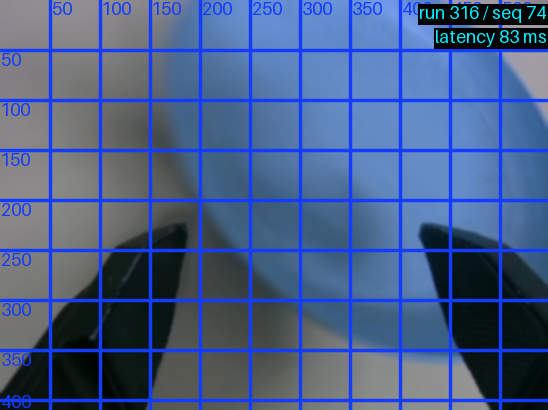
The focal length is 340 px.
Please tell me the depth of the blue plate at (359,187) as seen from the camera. 0.143m
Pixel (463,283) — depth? 0.080m
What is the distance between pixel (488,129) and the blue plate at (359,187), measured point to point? 0.107m
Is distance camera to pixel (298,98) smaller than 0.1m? no
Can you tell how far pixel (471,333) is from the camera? 0.077m
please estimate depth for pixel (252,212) 0.118m
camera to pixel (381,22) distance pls 0.190m
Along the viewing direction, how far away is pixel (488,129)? 0.193m
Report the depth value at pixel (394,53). 0.190m
